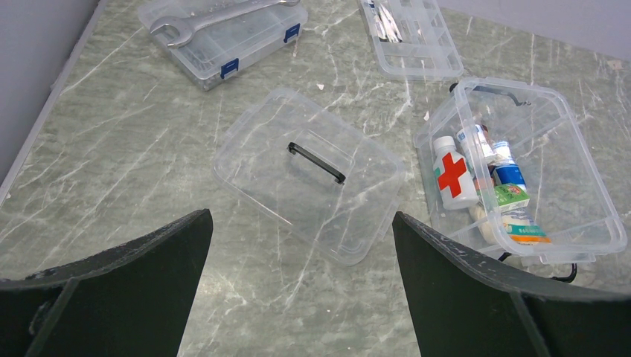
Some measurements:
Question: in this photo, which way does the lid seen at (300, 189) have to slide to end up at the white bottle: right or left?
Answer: right

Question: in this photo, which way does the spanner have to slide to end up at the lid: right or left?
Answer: right

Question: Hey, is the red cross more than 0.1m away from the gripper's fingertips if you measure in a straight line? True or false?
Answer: true

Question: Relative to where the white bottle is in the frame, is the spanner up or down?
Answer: up

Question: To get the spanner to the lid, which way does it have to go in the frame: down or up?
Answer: down

